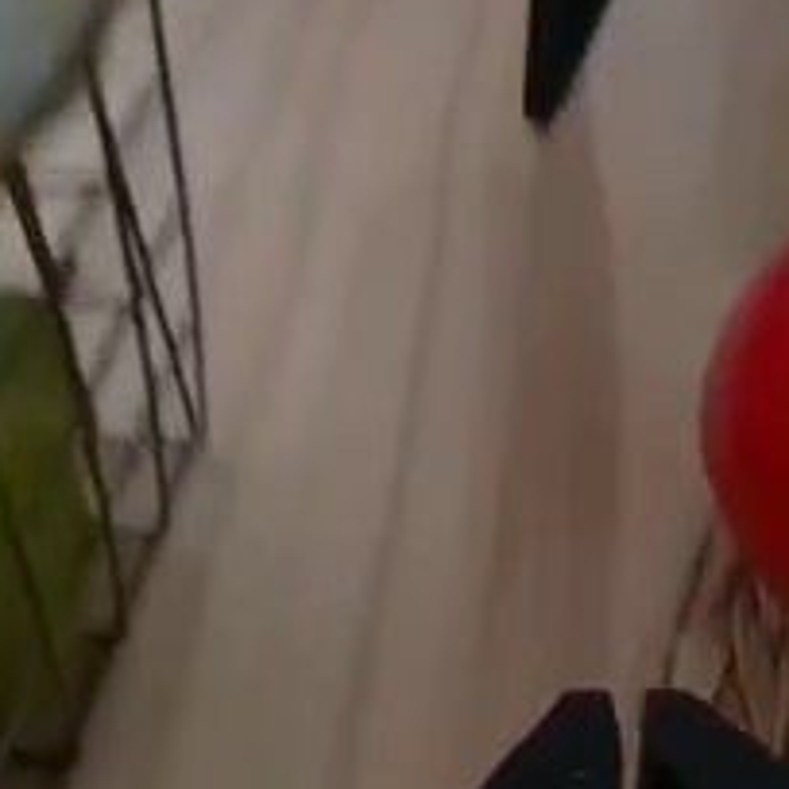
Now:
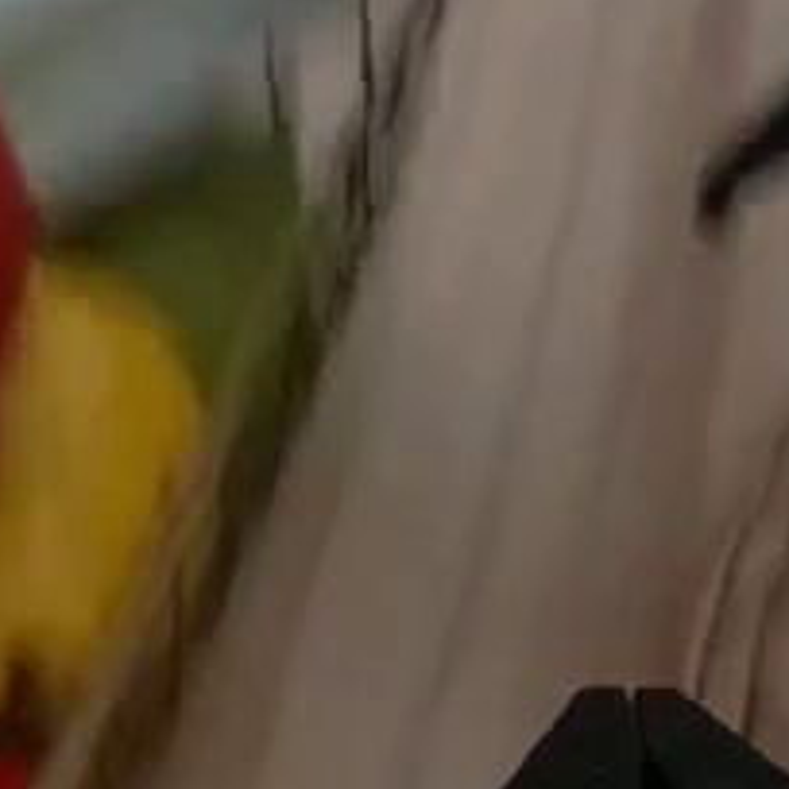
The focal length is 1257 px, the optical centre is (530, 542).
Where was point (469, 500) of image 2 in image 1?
[335, 708]
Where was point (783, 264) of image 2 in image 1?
[670, 374]
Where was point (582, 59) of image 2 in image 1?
[418, 229]
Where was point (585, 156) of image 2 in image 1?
[433, 317]
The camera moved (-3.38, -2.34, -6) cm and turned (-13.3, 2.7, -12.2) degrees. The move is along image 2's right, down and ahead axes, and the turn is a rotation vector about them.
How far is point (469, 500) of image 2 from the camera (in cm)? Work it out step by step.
Match in image 1: (335, 708)
Lens distortion: small
Without the rotation = (335, 708) rotated by (13.3, -2.7, 12.2) degrees = (274, 365)
Parallax in x = 274 - 469 = -195 px
Pixels from centre = 274 - 530 = -256 px
Depth = (focal length × move right - pixels from centre × move ahead) / parallax = (1257 × (-3.38) - (-256) × (-6)) / (-195) = (-4248.66 - 1536) / (-195) = -5784.66 / (-195) = 29.7 cm
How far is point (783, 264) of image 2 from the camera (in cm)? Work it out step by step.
Match in image 1: (670, 374)
Lens distortion: small
Without the rotation = (670, 374) rotated by (13.3, -2.7, 12.2) degrees = (683, 95)
Parallax in y = 95 - 264 = -169 px
Pixels from centre = 95 - 542 = -447 px
Depth = (focal length × move down - pixels from centre × move ahead) / parallax = (1257 × (-2.34) - (-447) × (-6)) / (-169) = (-2941.38 - 2682) / (-169) = -5623.38 / (-169) = 33.3 cm
